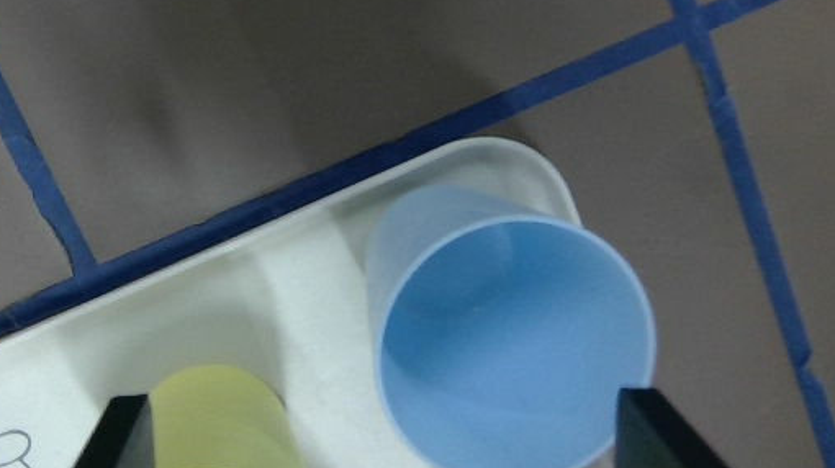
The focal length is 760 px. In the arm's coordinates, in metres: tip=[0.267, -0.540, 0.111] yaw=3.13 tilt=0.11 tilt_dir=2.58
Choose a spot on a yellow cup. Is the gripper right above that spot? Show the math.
Yellow cup: pixel (221, 452)
Spot straight below the gripper: (328, 250)
Error right in the picture ~ -0.036 m
Error up in the picture ~ -0.034 m
Picture right, in the arm's axes = (cos(yaw), sin(yaw)) = (cos(3.13), sin(3.13)) = (-1.000, 0.012)
Picture up, in the arm's axes = (-sin(yaw), cos(yaw)) = (-0.012, -1.000)
Move = error right * picture right + error up * picture up = -0.036 * (-1.000, 0.012) + (-0.034) * (-0.012, -1.000) = (0.036, 0.034) m
Target = tip + move = (0.267, -0.540) + (0.036, 0.034) = (0.303, -0.506) m
Length of the move = sqrt(0.036**2 + 0.034**2) = 0.050 m
Lined up (within 0.02 m)? 0.050 >= 0.02, so no
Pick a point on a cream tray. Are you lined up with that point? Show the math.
Cream tray: pixel (285, 282)
Spot straight below the gripper: (328, 250)
Error right in the picture ~ -0.015 m
Error up in the picture ~ -0.011 m
Picture right, in the arm's axes = (cos(yaw), sin(yaw)) = (cos(3.13), sin(3.13)) = (-1.000, 0.012)
Picture up, in the arm's axes = (-sin(yaw), cos(yaw)) = (-0.012, -1.000)
Move = error right * picture right + error up * picture up = -0.015 * (-1.000, 0.012) + (-0.011) * (-0.012, -1.000) = (0.015, 0.011) m
Target = tip + move = (0.267, -0.540) + (0.015, 0.011) = (0.282, -0.529) m
Length of the move = sqrt(0.015**2 + 0.011**2) = 0.019 m
Lined up (within 0.02 m)? 0.019 < 0.02, so yes
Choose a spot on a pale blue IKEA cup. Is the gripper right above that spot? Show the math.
Pale blue IKEA cup: pixel (513, 347)
Spot straight below the gripper: (328, 250)
Error right in the picture ~ 0.058 m
Error up in the picture ~ -0.026 m
Picture right, in the arm's axes = (cos(yaw), sin(yaw)) = (cos(3.13), sin(3.13)) = (-1.000, 0.012)
Picture up, in the arm's axes = (-sin(yaw), cos(yaw)) = (-0.012, -1.000)
Move = error right * picture right + error up * picture up = 0.058 * (-1.000, 0.012) + (-0.026) * (-0.012, -1.000) = (-0.058, 0.027) m
Target = tip + move = (0.267, -0.540) + (-0.058, 0.027) = (0.209, -0.513) m
Length of the move = sqrt((-0.058)**2 + 0.027**2) = 0.064 m
Lined up (within 0.02 m)? 0.064 >= 0.02, so no
